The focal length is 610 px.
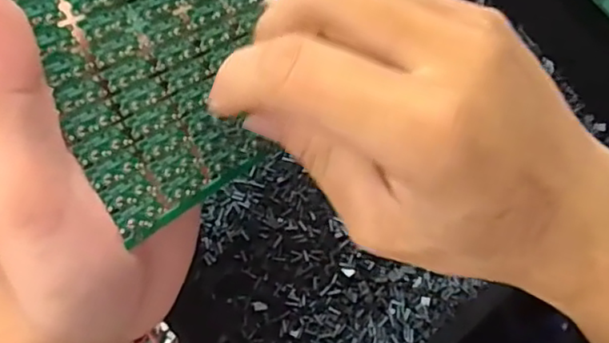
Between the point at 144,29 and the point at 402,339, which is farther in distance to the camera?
the point at 402,339

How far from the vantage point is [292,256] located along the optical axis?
291 millimetres

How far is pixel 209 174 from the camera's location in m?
0.207

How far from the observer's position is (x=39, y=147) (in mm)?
163

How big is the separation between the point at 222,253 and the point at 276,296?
3.4 cm

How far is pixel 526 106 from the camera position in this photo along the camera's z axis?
0.154 metres

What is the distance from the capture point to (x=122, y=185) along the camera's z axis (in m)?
0.186

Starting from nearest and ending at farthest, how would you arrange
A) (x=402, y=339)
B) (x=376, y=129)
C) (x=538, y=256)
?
1. (x=376, y=129)
2. (x=538, y=256)
3. (x=402, y=339)

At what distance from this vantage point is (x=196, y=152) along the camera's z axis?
0.204m

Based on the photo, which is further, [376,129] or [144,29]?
[144,29]

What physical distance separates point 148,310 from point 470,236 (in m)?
0.116

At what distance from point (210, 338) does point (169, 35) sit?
15.3 centimetres

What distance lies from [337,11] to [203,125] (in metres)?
0.068

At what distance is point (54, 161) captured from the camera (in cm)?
16.7

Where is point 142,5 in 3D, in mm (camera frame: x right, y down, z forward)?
(-48, -50, 193)

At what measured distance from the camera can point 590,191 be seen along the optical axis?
17.4 centimetres

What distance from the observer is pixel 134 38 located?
0.190m

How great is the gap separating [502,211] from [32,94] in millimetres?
123

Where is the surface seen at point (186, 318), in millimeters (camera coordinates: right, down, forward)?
(-54, 69, 296)

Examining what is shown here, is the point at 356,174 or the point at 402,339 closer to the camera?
the point at 356,174

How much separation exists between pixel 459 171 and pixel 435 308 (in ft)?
0.502

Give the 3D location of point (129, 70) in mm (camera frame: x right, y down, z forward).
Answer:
(-51, -30, 189)

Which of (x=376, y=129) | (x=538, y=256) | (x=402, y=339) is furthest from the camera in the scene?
(x=402, y=339)
